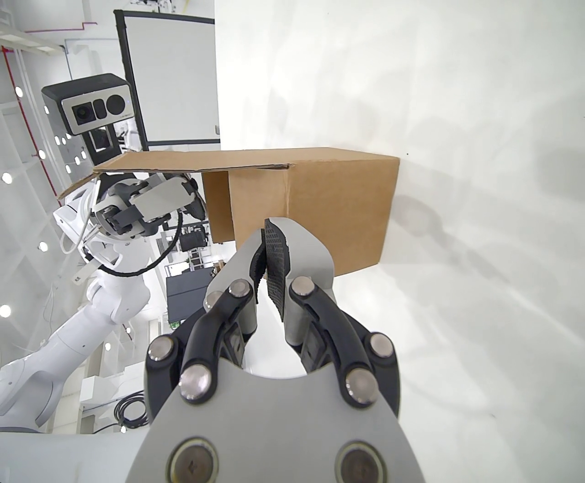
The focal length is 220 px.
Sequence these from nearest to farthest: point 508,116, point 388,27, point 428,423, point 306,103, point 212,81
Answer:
point 508,116 → point 388,27 → point 428,423 → point 306,103 → point 212,81

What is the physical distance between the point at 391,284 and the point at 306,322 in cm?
10.8

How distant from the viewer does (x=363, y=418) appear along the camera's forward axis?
0.050m

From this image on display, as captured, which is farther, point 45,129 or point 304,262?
point 45,129

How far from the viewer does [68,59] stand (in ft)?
15.641

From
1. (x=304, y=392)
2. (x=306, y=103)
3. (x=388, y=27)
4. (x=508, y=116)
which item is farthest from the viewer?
(x=306, y=103)

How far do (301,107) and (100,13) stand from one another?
714.5 centimetres

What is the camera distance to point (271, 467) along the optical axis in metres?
0.045

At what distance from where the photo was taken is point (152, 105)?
68.4 cm

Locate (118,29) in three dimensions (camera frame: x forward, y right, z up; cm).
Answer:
(55.0, -44.6, 55.8)

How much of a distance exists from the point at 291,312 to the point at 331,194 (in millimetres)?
70

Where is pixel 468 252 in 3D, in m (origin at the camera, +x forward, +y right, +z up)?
(0.108, 0.097, -0.010)

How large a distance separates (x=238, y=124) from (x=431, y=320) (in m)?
0.439

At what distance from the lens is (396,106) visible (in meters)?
0.129

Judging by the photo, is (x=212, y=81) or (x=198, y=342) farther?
(x=212, y=81)

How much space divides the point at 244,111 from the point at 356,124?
292 millimetres

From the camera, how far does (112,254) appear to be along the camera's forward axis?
0.306m

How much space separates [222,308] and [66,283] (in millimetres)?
7853

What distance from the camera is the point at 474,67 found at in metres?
0.089

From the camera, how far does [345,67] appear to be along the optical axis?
0.160 m

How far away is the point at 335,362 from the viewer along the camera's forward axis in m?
0.061

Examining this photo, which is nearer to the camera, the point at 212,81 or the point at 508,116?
the point at 508,116

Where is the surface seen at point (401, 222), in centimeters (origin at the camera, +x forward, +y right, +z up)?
(14.3, 8.0, 0.7)
